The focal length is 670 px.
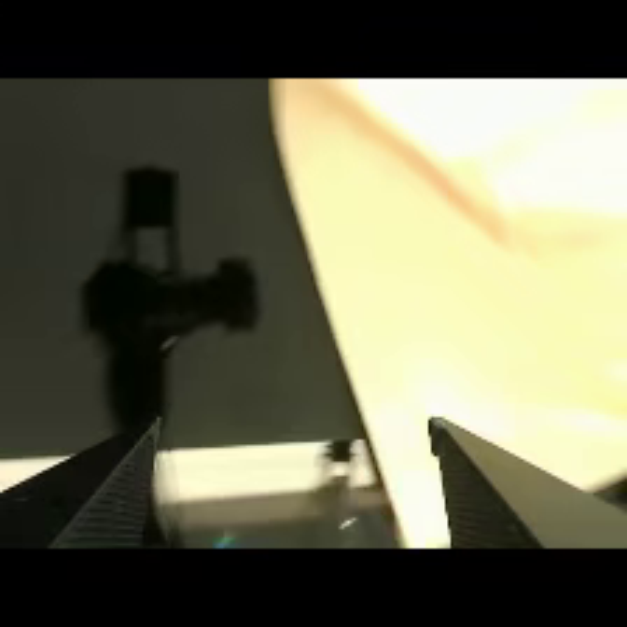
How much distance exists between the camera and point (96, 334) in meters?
0.306

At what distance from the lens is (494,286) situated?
1.095 ft

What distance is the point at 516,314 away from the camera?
0.338 m

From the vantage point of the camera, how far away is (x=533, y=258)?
33.4 centimetres

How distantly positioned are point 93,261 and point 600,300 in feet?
0.823

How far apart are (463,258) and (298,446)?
0.122 metres

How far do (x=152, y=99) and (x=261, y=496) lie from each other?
0.194 m

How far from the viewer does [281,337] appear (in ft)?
1.054

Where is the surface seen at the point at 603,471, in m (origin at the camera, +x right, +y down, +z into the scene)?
(0.168, 0.080, 0.363)

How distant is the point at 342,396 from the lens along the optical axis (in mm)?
331

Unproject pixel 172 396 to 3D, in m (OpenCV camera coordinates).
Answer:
(-0.057, 0.034, 0.317)

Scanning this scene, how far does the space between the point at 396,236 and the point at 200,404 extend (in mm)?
123

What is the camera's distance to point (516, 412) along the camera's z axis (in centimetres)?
34.8

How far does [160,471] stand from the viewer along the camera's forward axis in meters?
0.320

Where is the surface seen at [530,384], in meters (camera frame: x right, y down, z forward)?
(0.122, 0.031, 0.346)

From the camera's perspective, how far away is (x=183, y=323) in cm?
31.2

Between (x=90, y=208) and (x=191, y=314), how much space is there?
65 millimetres

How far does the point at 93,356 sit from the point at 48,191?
0.076m
